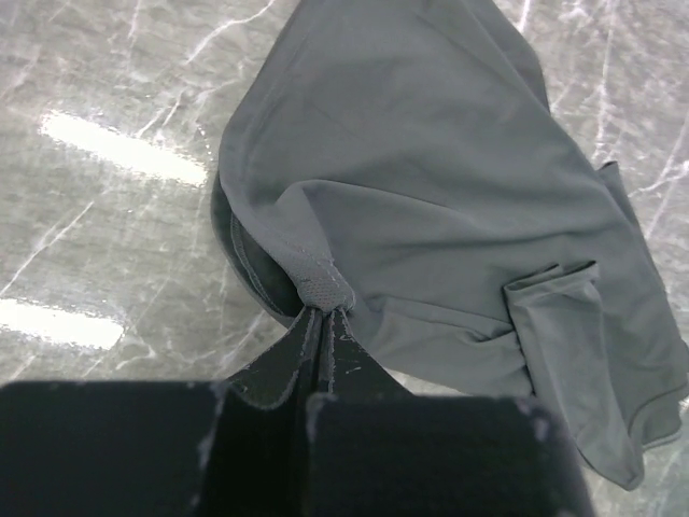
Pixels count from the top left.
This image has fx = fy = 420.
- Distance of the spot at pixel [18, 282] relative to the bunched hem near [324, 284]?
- 19.9 centimetres
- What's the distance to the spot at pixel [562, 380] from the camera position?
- 39.2 centimetres
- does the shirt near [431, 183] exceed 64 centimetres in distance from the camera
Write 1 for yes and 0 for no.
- 0
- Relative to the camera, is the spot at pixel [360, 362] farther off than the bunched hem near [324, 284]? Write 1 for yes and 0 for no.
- 0
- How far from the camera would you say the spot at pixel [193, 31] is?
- 27.1 centimetres
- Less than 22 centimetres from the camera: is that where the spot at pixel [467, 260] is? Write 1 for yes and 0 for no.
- 0
